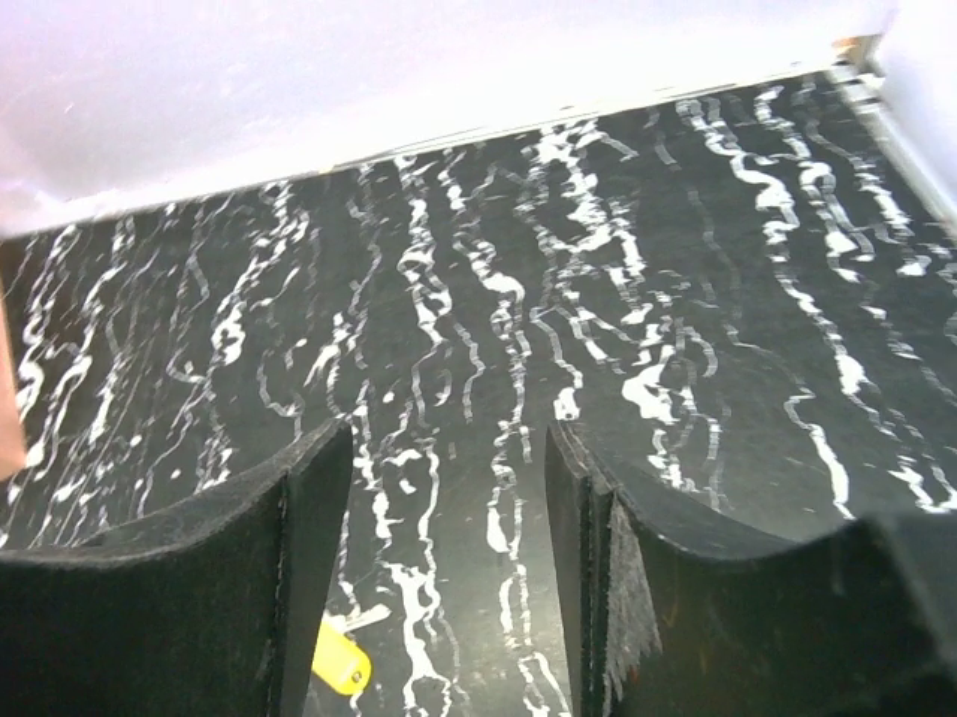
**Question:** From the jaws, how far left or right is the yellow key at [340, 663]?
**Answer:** Probably 68 millimetres left.

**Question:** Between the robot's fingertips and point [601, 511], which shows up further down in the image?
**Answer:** Point [601, 511] is further down in the image.

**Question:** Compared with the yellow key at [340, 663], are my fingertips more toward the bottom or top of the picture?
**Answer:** The fingertips are nearer the top of the picture than the yellow key at [340, 663].

